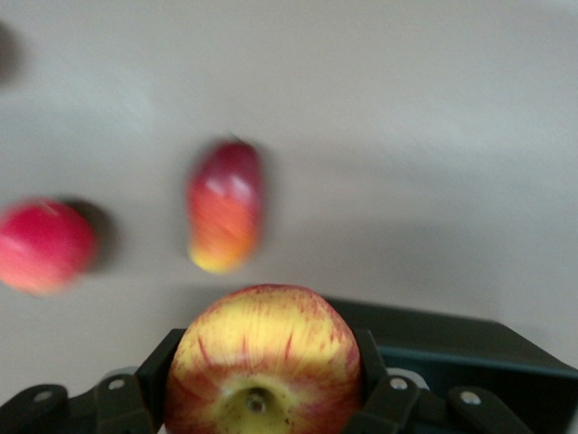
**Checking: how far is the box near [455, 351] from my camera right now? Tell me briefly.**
In this image, the depth of the box near [455, 351] is roughly 12.1 inches.

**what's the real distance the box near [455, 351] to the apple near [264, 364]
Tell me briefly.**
The distance of the box near [455, 351] from the apple near [264, 364] is about 9.9 inches.

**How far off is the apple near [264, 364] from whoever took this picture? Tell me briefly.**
In camera coordinates, the apple near [264, 364] has a depth of 4.6 inches.

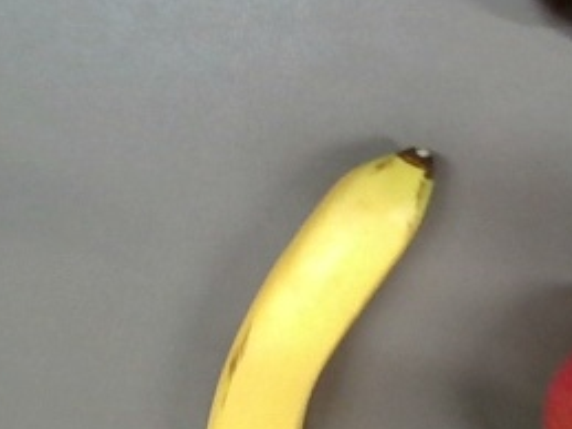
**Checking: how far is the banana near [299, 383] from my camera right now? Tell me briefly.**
In this image, the depth of the banana near [299, 383] is roughly 12.7 inches.

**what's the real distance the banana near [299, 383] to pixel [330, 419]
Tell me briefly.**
The distance of the banana near [299, 383] from pixel [330, 419] is about 1.8 inches.

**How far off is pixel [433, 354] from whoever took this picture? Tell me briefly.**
In camera coordinates, pixel [433, 354] has a depth of 13.7 inches.

